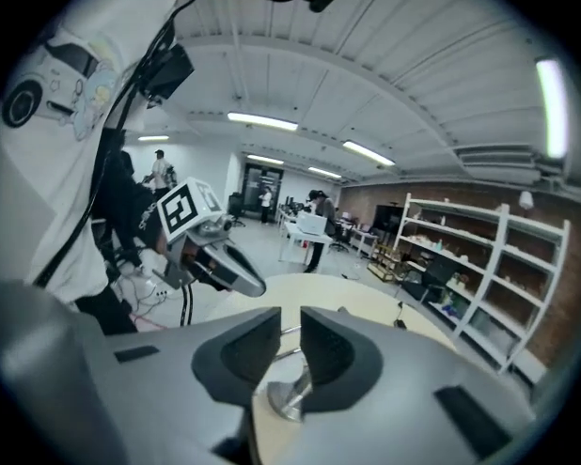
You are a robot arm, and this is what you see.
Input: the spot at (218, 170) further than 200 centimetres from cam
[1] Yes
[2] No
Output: 1
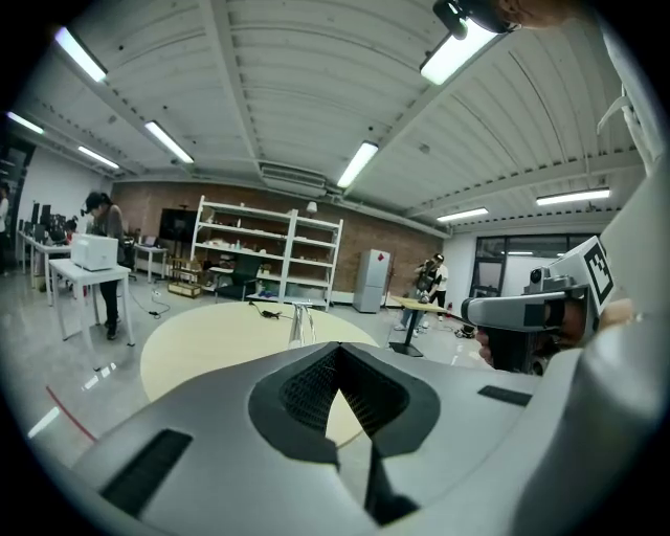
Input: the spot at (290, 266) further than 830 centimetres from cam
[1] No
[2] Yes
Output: 1
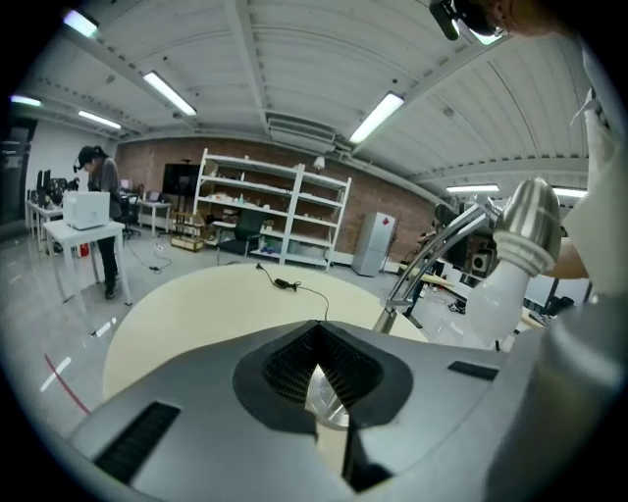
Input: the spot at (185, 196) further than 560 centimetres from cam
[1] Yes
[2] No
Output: 2
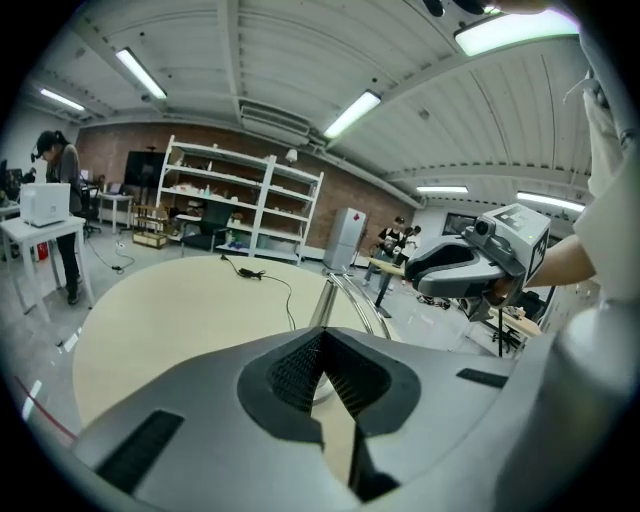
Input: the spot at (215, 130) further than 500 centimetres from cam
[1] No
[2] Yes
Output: 1
